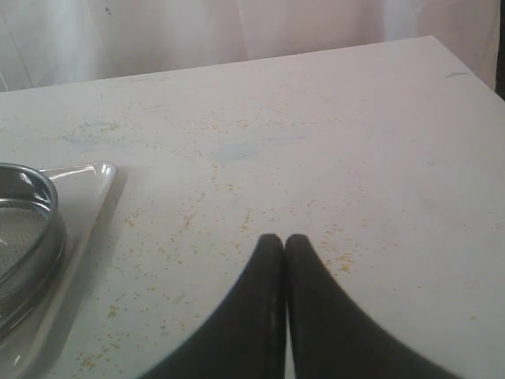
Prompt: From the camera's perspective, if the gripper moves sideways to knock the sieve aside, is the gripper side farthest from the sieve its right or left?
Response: Right

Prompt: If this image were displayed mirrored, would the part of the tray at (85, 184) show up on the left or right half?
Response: Right

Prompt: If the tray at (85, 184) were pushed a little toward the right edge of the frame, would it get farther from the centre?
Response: No

